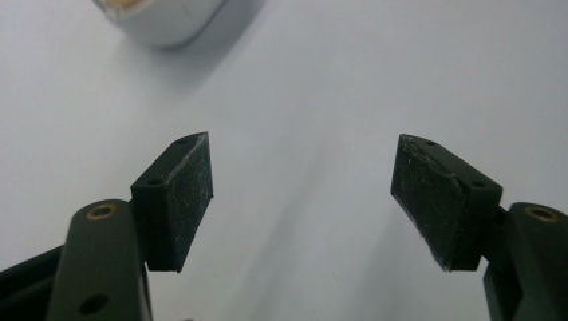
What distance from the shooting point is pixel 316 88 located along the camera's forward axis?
214mm

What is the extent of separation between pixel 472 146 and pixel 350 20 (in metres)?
0.132

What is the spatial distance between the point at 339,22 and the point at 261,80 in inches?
3.21

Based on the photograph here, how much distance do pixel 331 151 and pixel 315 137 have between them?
0.015 m

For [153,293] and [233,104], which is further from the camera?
[233,104]

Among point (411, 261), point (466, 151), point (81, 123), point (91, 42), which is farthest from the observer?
point (91, 42)

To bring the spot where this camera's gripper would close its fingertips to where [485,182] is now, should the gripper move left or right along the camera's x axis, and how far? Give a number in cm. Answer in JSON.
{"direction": "right", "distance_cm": 4.6}

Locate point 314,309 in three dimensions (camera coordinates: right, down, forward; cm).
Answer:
(1.7, 8.6, 16.7)

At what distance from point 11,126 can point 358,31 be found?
0.900 feet

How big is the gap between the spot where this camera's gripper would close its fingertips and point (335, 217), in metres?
0.091

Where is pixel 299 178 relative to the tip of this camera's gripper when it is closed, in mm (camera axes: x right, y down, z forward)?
(5, 16, 86)

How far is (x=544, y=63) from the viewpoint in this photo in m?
0.214

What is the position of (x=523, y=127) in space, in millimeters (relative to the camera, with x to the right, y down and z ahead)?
(164, -23, 198)

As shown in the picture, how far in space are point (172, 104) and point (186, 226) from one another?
0.508 ft

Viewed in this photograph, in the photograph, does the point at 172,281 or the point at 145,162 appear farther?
the point at 145,162

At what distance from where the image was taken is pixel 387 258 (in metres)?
0.175

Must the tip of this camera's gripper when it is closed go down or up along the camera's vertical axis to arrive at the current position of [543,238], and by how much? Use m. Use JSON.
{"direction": "down", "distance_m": 0.021}

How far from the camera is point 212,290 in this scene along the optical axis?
0.174 meters

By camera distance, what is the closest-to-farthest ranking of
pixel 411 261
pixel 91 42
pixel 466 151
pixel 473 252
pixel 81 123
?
pixel 473 252
pixel 411 261
pixel 466 151
pixel 81 123
pixel 91 42

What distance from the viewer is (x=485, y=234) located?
0.073 metres

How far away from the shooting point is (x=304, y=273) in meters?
0.174

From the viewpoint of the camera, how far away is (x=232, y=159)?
0.200 m

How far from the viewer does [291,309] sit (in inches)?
6.62

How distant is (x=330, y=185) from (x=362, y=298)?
0.230ft

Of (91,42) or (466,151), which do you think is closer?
(466,151)

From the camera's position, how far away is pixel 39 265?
0.064 metres

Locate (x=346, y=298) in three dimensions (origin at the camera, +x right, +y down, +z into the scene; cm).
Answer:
(3.6, 8.0, 16.8)
